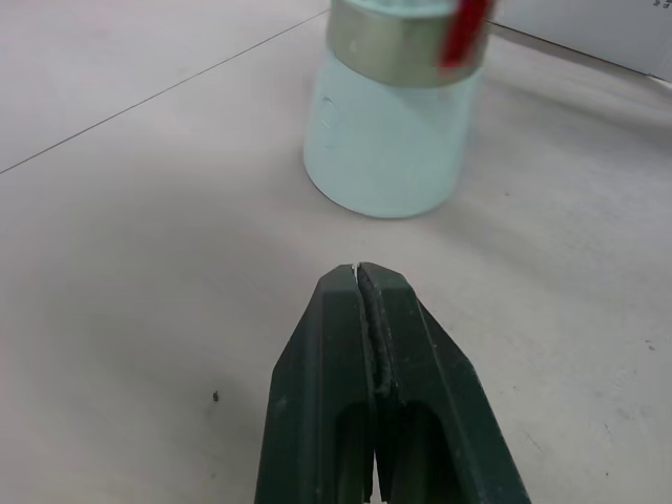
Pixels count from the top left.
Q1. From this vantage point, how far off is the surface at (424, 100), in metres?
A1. roughly 0.152 metres

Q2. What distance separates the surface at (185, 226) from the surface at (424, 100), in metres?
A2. roughly 0.108 metres

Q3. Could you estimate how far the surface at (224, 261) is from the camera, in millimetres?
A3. roughly 161 millimetres

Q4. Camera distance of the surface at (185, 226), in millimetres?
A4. roughly 172 millimetres

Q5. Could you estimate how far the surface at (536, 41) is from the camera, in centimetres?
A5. roughly 33.7 centimetres

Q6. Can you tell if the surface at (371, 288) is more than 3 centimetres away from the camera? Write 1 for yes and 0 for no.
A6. 1

